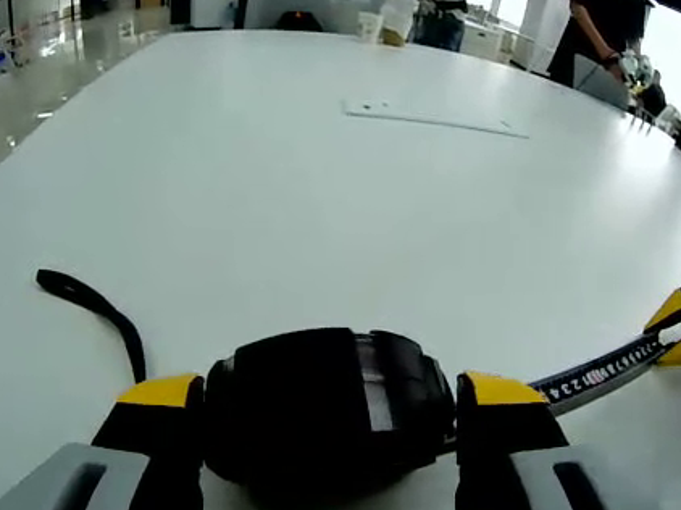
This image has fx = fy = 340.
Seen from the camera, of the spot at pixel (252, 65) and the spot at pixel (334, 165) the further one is the spot at pixel (252, 65).
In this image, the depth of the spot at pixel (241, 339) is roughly 0.185 metres.
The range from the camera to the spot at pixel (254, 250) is 0.232 metres.
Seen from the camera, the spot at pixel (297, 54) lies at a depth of 0.619 metres.
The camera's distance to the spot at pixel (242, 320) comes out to 0.193 metres.
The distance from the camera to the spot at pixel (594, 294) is 0.238 metres.
